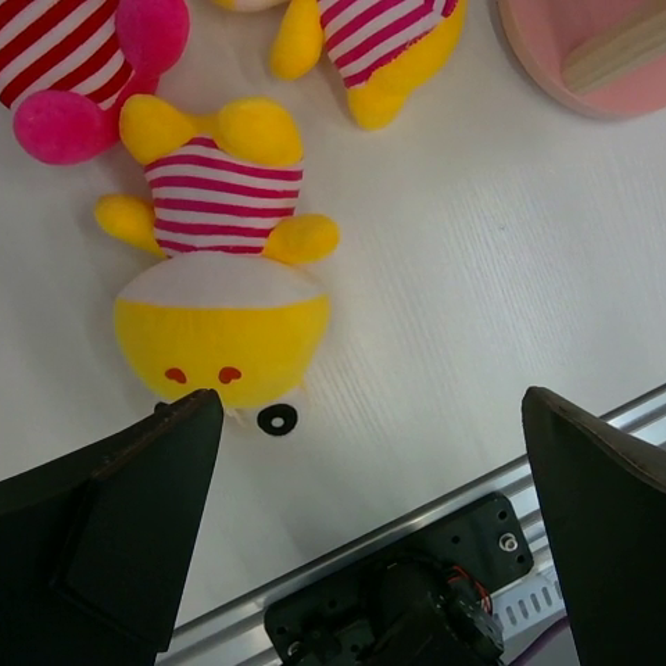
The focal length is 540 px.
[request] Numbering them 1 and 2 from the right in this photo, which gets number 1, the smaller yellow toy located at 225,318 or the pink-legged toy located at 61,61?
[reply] the smaller yellow toy
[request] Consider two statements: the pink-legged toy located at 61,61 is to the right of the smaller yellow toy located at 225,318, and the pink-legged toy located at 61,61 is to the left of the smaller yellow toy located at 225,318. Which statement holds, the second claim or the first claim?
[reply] the second claim
